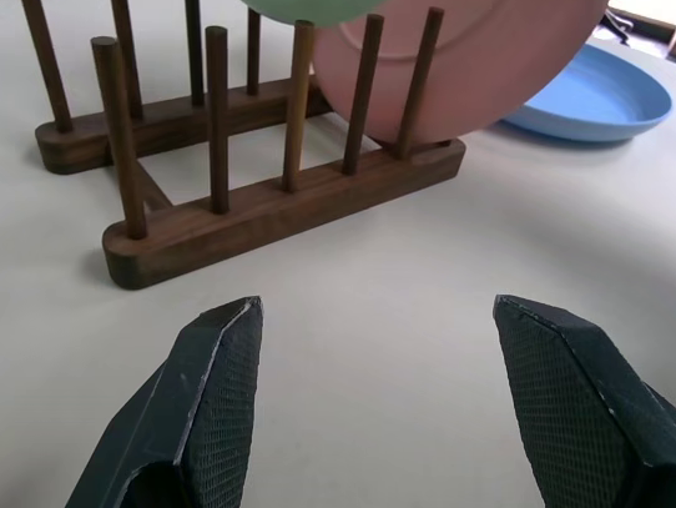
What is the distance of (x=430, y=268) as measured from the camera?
0.25 metres

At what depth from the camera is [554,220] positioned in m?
0.29

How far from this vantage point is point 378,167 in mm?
276

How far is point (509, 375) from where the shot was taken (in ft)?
0.33

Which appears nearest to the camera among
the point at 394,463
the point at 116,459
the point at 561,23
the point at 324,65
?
the point at 116,459

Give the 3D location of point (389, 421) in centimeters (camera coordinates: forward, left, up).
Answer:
(17.9, -1.9, -6.1)

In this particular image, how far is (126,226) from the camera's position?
197 millimetres

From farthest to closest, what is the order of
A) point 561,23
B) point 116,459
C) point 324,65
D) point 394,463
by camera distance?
point 324,65
point 561,23
point 394,463
point 116,459

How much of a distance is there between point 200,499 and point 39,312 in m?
0.17

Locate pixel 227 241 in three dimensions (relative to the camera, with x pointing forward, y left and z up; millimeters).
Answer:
(222, 50, 6)

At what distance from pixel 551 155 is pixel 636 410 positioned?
0.33 meters

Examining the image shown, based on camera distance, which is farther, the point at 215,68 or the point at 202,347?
the point at 215,68

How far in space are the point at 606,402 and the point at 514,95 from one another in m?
0.23

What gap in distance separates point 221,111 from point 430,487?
156mm

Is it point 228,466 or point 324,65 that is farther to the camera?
point 324,65

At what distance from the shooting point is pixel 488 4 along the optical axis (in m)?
0.25

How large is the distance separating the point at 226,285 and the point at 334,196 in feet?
0.24

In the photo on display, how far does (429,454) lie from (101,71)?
0.557 ft

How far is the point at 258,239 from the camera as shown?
0.23 metres

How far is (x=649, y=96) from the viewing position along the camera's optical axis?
0.43m

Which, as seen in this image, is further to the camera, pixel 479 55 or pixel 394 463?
pixel 479 55

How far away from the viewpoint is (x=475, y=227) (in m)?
0.28

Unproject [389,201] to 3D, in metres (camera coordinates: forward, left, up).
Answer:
(0.287, -0.030, 0.030)
